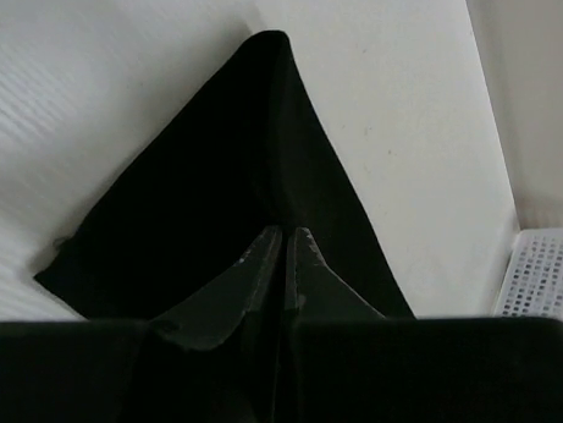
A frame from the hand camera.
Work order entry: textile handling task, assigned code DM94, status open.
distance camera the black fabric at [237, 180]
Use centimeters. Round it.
It's 25 cm away.
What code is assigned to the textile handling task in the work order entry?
DM94
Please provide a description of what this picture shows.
A piece of black fabric lies on a pale surface beneath the dark jaws of a gripper, with part of a white perforated object visible at the right edge.
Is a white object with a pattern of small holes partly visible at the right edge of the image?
Yes, it is.
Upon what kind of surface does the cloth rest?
On a pale, whitish surface
